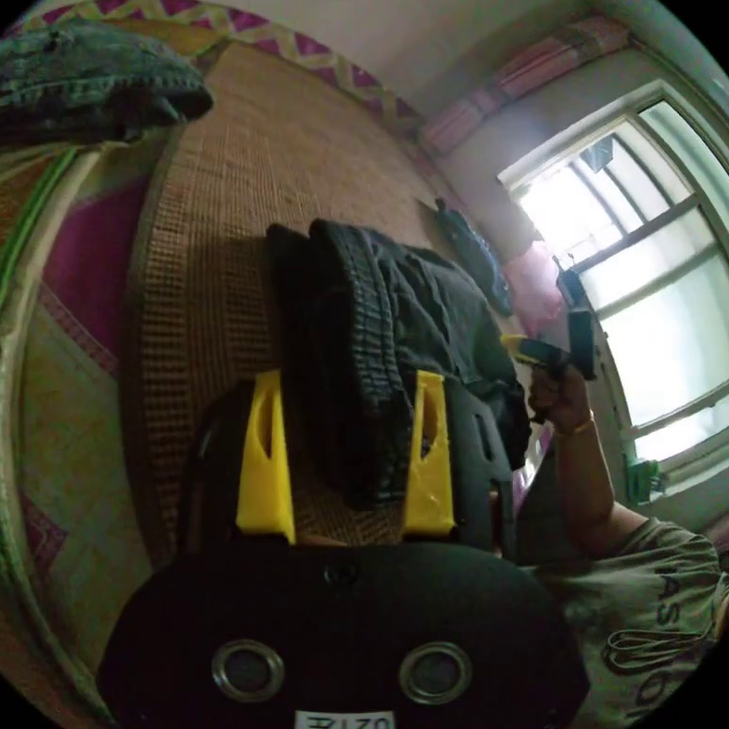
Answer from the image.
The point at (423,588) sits 4.2 cm from the camera.
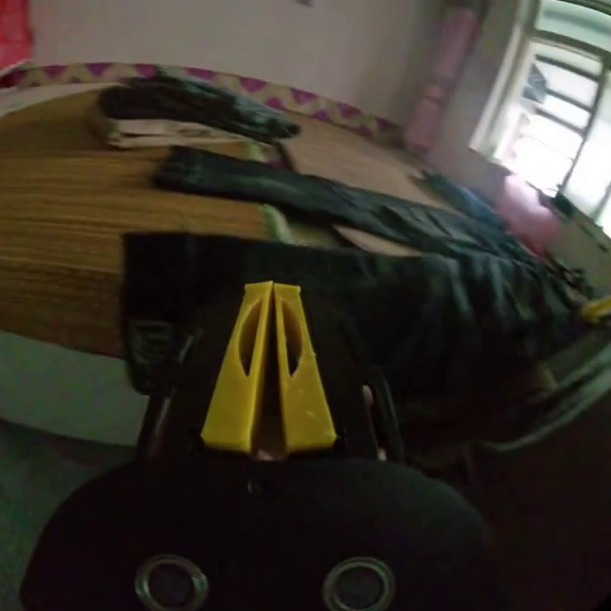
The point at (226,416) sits 6.7 cm from the camera.
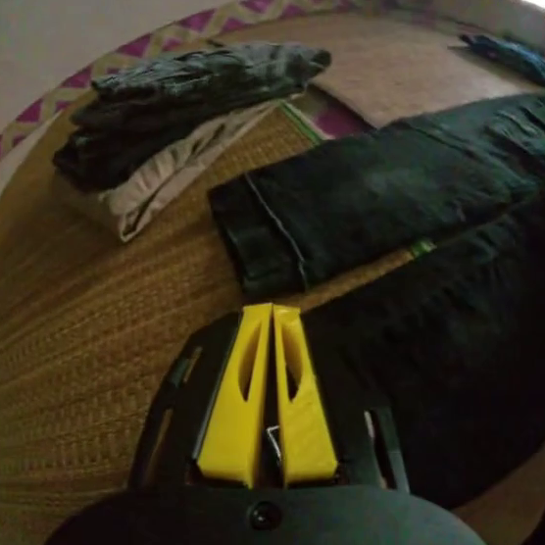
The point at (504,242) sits 23.3 cm from the camera.
